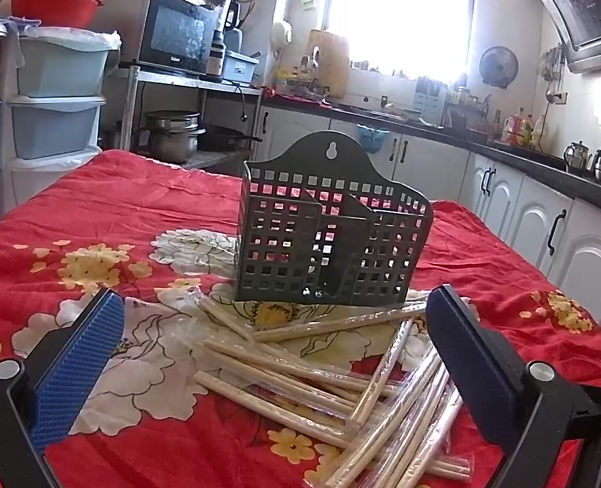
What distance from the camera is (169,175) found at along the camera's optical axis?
2.155ft

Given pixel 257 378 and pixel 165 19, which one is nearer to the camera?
pixel 257 378

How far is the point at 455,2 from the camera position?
2111 mm

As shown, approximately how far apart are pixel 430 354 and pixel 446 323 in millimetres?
230

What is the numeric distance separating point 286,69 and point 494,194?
5.473 ft

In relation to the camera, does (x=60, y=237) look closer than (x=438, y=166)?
Yes

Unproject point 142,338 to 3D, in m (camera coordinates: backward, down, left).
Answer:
(-0.252, 0.073, 0.115)

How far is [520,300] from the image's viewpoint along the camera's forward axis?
411 mm

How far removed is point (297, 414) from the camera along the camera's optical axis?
0.218 meters

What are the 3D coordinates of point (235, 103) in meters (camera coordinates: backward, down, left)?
(-2.047, -0.827, 0.377)

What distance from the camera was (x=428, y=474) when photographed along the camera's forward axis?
0.601 feet

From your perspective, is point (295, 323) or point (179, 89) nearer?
point (295, 323)

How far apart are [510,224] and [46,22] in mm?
1575

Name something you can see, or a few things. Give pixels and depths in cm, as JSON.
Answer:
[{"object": "red floral cloth", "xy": [162, 196], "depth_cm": 54.0}]

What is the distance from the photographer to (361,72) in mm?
2378

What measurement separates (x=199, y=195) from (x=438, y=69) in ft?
7.725

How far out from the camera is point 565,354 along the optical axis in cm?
30.8

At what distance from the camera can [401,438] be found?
203 mm
